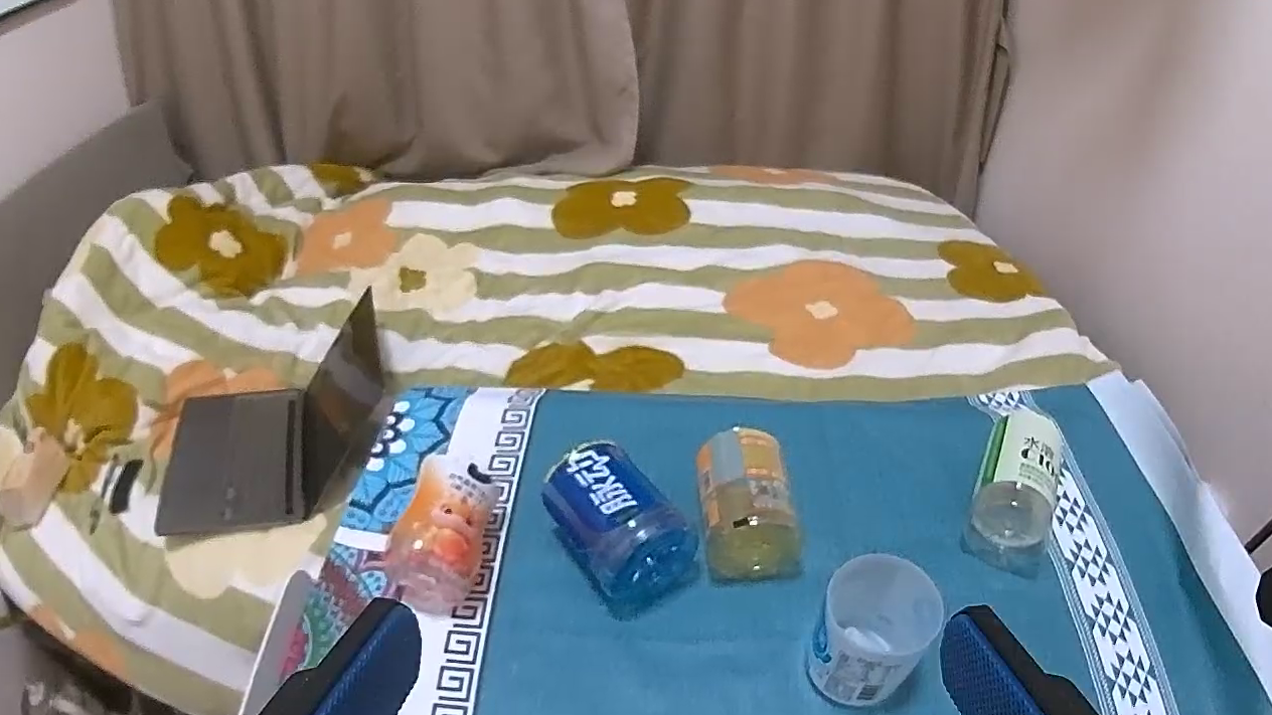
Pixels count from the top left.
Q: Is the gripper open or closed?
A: It is open.
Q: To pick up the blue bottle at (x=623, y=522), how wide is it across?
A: about 6.8 cm
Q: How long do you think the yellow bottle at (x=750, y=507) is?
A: about 9.9 cm
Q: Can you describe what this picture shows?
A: Several plastic bottles and a clear plastic cup sit on a teal patterned cloth, with a bed covered in a striped floral bedspread, an open laptop and beige curtains behind.
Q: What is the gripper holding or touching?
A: The gripper isn't holding anything.
